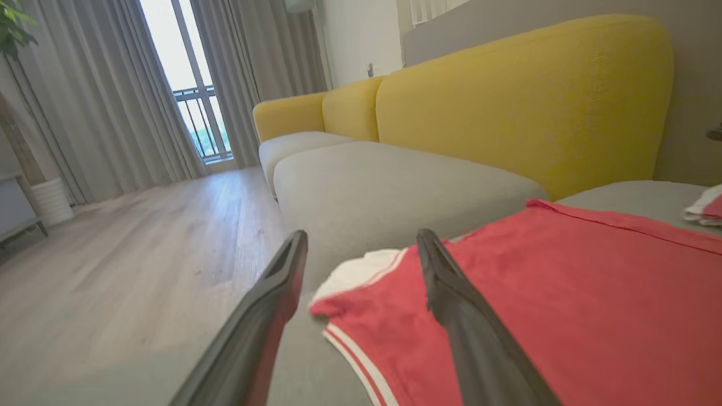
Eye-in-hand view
Looking through the camera, the wooden floor at <109, 266> is about 4 ft away.
The distance from the camera to the point at <121, 108> comes out to 9 ft.
The point at <55, 47> is at a depth of 8 ft.
Seen from the camera, of the point at <550, 336> and the point at <428, 64> the further one is the point at <428, 64>.
From the lens, the point at <238, 202> is about 7 ft away.
